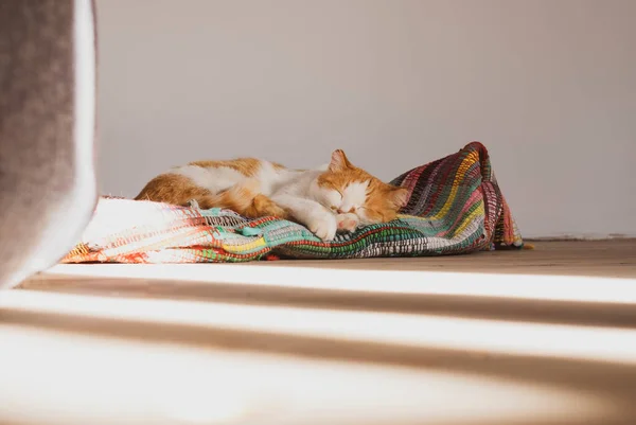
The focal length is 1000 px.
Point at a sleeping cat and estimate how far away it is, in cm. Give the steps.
Position in the image: (284, 192)
Edges: (151, 181), (405, 202)
Size in the image = √((405 − 151)² + (202 − 181)²) = 255 px
Actual size ≈ 46.6 cm
Distance from the camera = focal length × actual size / size in the image = 1000 × 46.6 / 255 = 182.7 cm
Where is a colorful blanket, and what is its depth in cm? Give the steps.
Position in the image: (234, 237)
Edges: (63, 260), (508, 209)
Size in the image = √((508 − 63)² + (260 − 209)²) = 448 px
Actual size ≈ 74.6 cm
Distance from the camera = focal length × actual size / size in the image = 1000 × 74.6 / 448 = 166.5 cm
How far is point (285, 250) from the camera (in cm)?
162.7
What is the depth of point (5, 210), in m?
0.882
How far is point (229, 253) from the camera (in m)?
1.554
